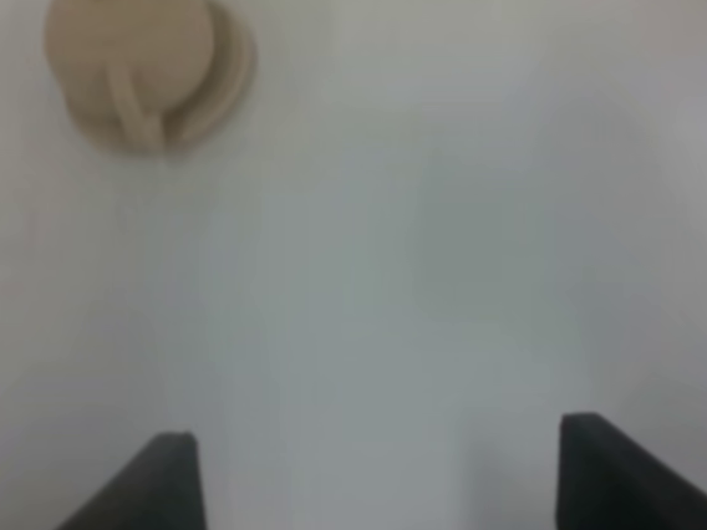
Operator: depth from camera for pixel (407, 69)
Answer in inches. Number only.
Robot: 17.2
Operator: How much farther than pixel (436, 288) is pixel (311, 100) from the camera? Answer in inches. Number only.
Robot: 2.4
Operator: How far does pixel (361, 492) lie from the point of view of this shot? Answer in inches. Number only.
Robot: 13.3
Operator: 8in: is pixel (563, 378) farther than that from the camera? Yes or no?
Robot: yes
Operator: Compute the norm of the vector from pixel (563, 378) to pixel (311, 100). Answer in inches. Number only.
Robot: 8.3
